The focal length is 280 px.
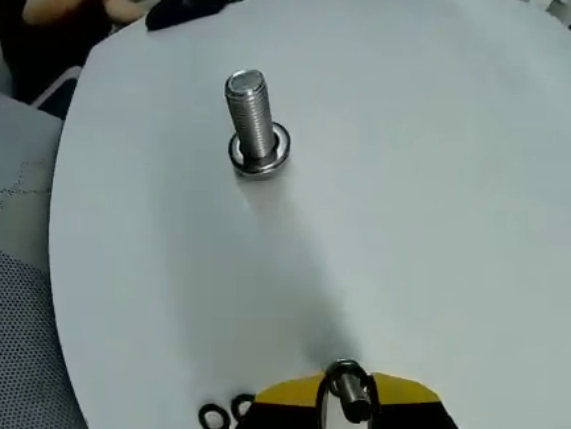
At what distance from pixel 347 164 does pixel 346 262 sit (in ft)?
0.209

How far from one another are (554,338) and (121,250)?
1.029 feet

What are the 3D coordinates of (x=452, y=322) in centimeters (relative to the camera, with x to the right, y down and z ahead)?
(9.5, 6.1, 12.9)

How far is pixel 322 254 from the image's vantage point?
0.152 m

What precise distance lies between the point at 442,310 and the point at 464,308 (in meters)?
0.016

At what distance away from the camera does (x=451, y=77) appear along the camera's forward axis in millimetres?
205

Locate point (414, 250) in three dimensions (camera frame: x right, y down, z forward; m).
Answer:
(0.075, 0.020, 0.148)

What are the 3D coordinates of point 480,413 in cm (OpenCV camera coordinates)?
(11.5, 11.9, 10.3)

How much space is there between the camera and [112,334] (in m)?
0.146

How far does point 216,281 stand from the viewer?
5.99 inches

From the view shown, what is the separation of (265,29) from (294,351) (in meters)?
0.293

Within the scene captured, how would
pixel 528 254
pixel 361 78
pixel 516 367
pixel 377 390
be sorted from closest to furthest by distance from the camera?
pixel 377 390 < pixel 516 367 < pixel 528 254 < pixel 361 78

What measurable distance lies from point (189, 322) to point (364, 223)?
0.117 m

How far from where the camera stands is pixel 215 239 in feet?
0.531

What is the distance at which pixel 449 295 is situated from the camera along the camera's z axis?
13.6 centimetres

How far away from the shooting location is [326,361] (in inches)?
5.12

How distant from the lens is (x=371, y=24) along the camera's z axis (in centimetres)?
24.3

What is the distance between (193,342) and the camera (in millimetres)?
140

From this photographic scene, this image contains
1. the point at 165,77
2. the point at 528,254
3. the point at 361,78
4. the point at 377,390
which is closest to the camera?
the point at 377,390

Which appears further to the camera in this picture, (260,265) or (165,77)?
(165,77)

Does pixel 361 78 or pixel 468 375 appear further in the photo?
pixel 361 78

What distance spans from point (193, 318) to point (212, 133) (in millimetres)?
126

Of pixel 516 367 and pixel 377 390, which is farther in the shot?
pixel 516 367
